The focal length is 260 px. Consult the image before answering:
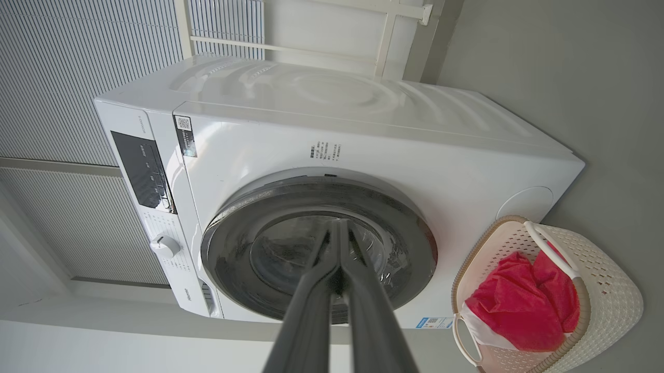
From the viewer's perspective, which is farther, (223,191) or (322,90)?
(322,90)

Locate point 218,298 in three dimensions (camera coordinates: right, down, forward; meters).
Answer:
(-0.300, 0.243, 0.687)

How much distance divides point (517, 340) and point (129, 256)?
232.2 cm

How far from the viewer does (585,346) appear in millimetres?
349

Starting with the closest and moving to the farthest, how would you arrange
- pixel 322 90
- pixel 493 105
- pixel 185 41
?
pixel 322 90 → pixel 493 105 → pixel 185 41

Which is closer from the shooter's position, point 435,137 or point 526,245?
point 435,137

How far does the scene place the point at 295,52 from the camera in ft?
4.100

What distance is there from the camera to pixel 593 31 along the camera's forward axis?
460 mm

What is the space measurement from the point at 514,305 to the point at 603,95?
42.0cm

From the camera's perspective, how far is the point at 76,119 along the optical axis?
4.586ft

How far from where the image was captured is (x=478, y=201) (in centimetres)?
48.6

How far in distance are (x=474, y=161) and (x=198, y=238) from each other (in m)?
0.556

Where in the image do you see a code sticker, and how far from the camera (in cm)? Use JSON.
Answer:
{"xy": [184, 136], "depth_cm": 40.8}

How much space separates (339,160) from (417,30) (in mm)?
1144

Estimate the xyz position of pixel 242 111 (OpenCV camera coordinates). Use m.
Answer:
(-0.141, -0.157, 0.414)

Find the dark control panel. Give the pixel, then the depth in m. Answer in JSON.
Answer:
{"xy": [143, 176], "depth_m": 0.459}

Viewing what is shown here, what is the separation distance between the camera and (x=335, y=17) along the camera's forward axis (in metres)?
1.176

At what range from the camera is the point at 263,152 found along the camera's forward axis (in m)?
0.426

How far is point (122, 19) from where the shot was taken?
3.717 feet
